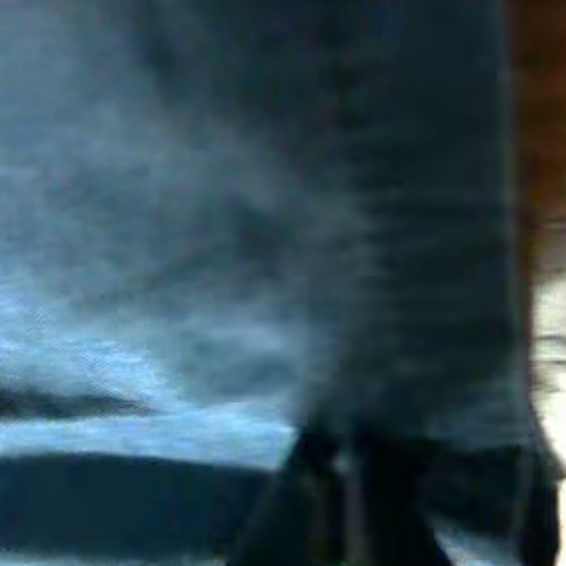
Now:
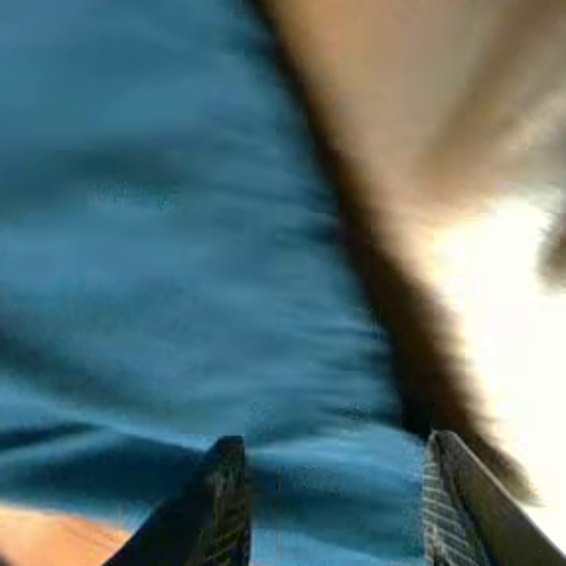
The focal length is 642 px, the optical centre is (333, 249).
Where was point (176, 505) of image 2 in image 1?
on the gripper
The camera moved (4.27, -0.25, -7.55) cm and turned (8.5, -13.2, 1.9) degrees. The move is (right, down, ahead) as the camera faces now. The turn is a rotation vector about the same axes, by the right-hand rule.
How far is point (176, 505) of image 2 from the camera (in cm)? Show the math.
Same point in image 1: it moves with the camera, so can't triangulate
Depth ~ 7.0 cm
